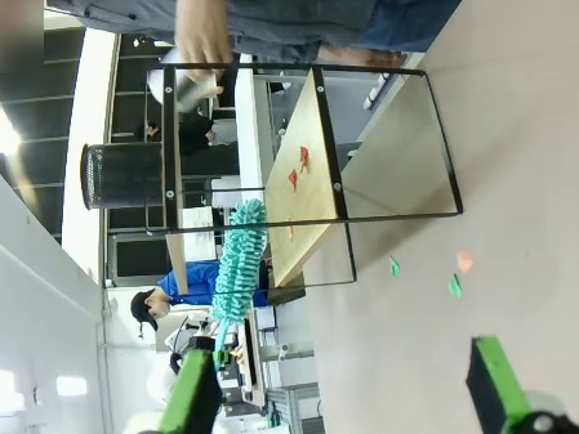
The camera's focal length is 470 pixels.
Depth of the spot at pixel 347,308 from the viewer?
A) 617 cm
B) 330 cm
C) 94 cm
D) 177 cm
C
How far does the spot at pixel 106,397 lie from the point of view of this shot?
A) 474 cm
B) 907 cm
C) 248 cm
D) 1736 cm
A
depth from camera for the spot at pixel 552,164
A) 37 cm
B) 26 cm
A
Estimate depth: the spot at pixel 267,213.
A) 186 cm
B) 39 cm
C) 85 cm
C
